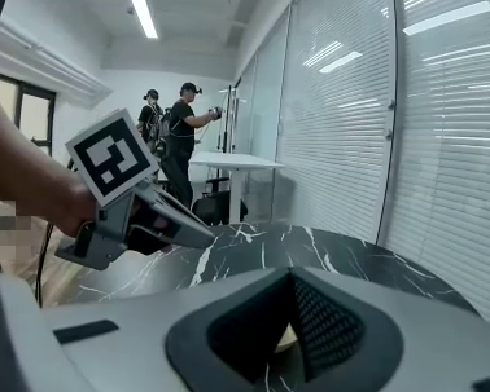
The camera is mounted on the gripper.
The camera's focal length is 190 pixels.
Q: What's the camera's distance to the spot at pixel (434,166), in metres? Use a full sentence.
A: From the lens, the spot at pixel (434,166) is about 0.394 metres away.
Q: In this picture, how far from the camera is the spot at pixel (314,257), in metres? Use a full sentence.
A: Seen from the camera, the spot at pixel (314,257) lies at a depth of 0.491 metres.
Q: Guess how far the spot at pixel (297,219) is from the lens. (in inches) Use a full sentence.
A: In camera coordinates, the spot at pixel (297,219) has a depth of 50.1 inches.
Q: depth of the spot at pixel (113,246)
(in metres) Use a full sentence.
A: The distance between the lens and the spot at pixel (113,246) is 0.203 metres.
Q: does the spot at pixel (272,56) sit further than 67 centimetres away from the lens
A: yes
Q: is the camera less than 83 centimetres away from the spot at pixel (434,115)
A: yes
